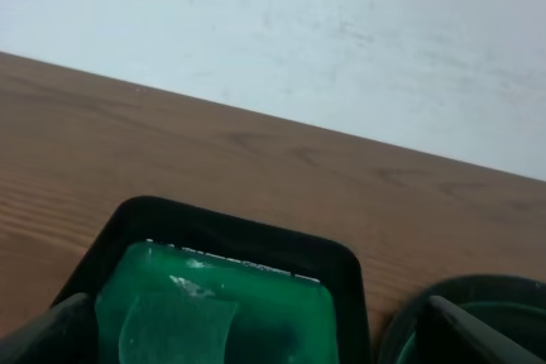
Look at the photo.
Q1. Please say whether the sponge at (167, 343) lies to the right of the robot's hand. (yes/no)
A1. no

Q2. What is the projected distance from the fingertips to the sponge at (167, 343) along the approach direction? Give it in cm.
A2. 9.6 cm

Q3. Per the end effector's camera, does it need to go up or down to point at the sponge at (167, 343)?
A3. down

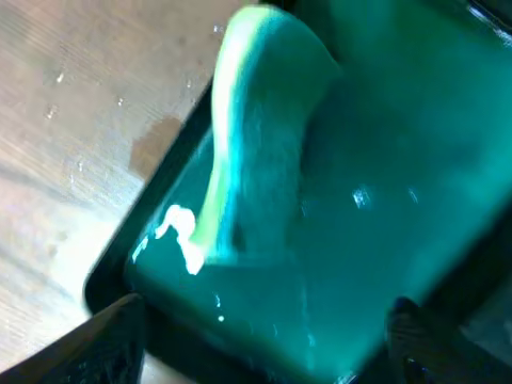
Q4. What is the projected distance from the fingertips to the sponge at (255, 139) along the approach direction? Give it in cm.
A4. 8.2 cm

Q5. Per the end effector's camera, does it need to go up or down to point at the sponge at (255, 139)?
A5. up

